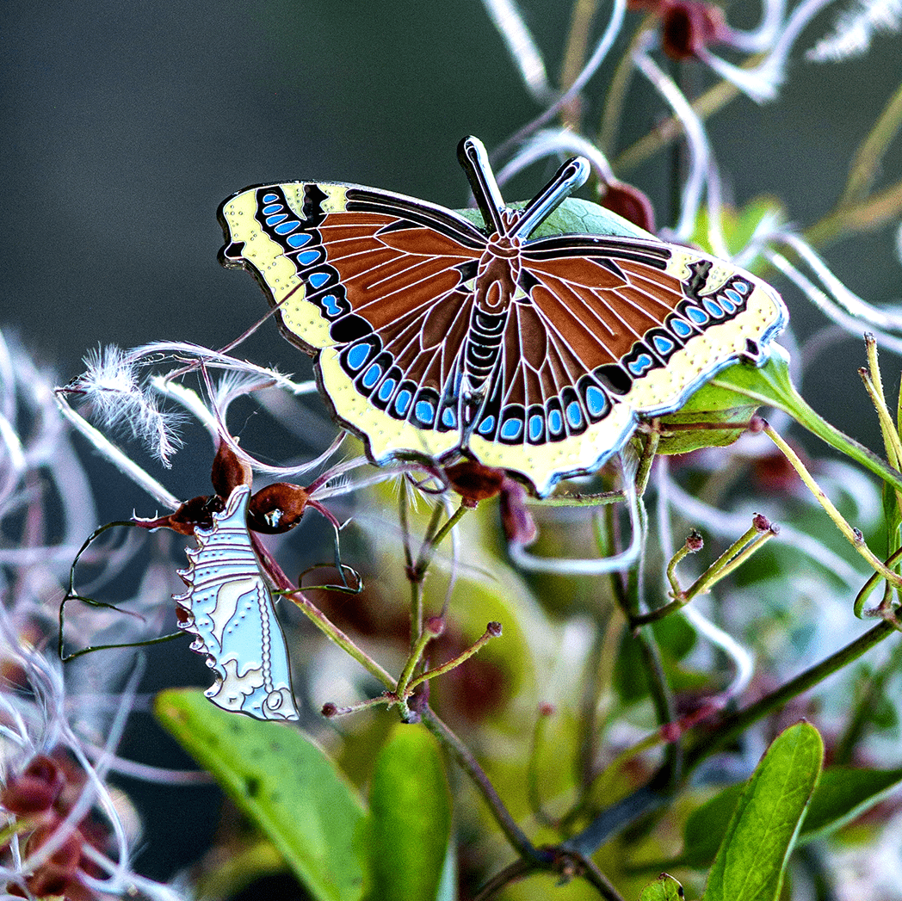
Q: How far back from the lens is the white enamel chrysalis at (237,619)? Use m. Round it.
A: It's about 0.12 m away.
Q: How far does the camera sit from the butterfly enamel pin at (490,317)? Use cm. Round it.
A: About 13 cm.
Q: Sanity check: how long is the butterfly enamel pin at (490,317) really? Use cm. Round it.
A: It's 5 cm long.
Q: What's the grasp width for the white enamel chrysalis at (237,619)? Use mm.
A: Looks like 8 mm.
